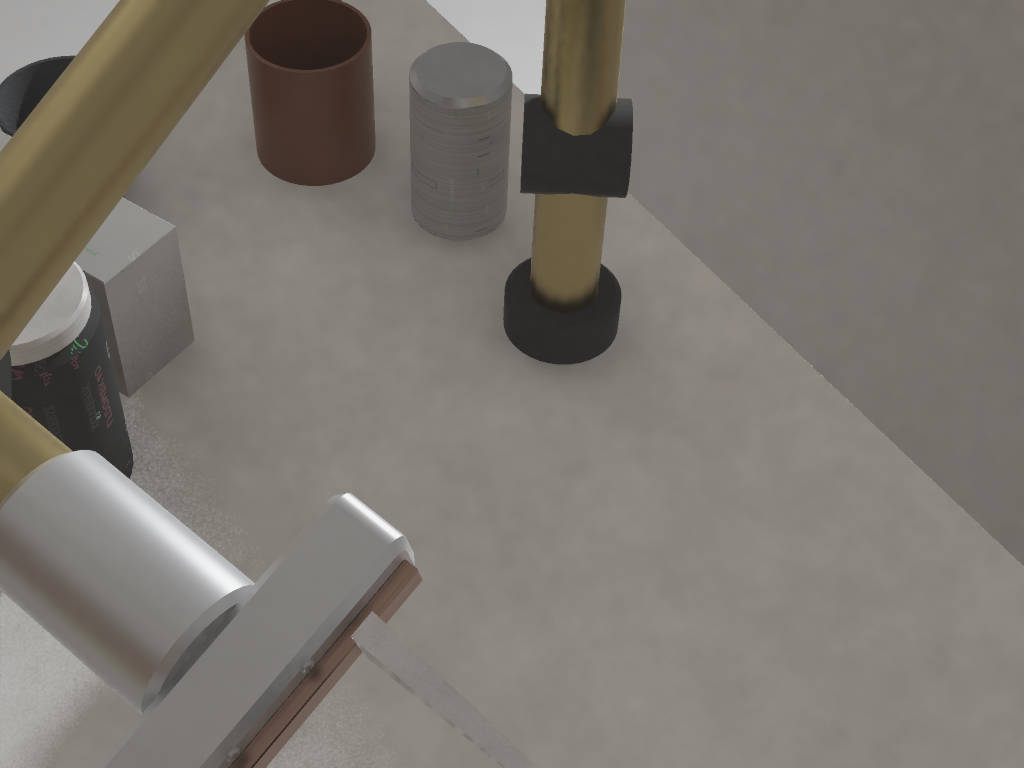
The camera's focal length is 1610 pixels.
Input: How far from the camera would you say the can at pixel x=459, y=140 is? [cm]
Output: roughly 102.3 centimeters
Input: distance from camera to point x=748, y=21? [cm]
Output: roughly 138.2 centimeters
Input: Measure how far point x=898, y=459 and the mug at pixel x=317, y=104 are from each other. [cm]
Output: roughly 44.3 centimeters
